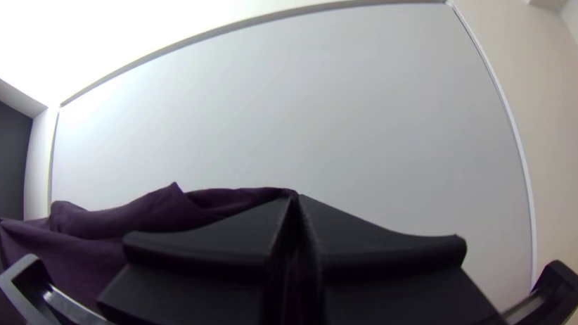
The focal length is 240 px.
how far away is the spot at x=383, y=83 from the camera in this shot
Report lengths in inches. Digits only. 21.5
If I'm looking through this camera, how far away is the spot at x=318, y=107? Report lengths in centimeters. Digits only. 56.6
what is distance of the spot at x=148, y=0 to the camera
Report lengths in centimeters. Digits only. 81.2
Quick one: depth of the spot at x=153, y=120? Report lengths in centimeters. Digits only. 65.0
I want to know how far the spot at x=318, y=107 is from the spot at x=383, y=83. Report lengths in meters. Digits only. 0.177
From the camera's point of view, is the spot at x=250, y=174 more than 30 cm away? Yes.
